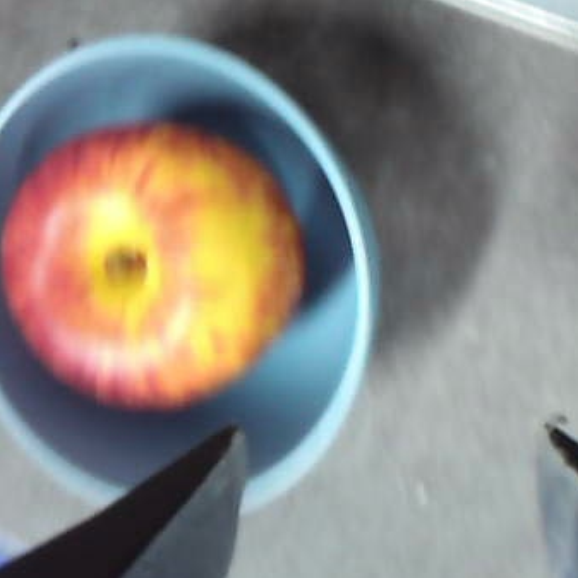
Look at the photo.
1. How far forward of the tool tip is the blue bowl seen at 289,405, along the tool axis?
Estimated 3.3 in.
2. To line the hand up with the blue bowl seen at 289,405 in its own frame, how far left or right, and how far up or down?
Go 1.2 in to the left and 1.5 in down.
